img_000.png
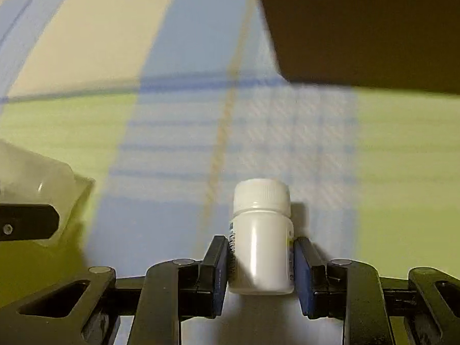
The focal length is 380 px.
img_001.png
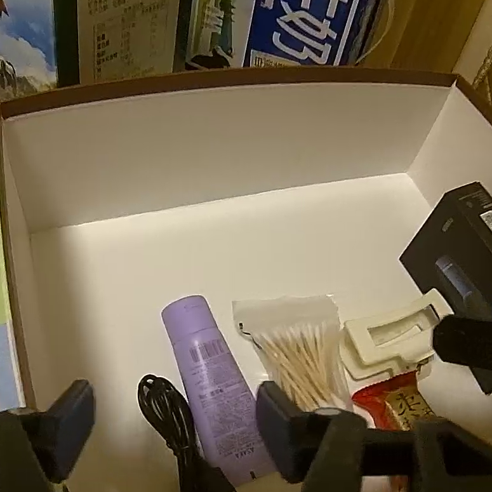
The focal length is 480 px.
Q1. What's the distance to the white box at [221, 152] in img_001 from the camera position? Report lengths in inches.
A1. 12 inches

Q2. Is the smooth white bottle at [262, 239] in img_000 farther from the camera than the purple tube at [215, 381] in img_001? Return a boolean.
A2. False

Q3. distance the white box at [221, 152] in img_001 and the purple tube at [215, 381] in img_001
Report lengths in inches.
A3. 6 inches

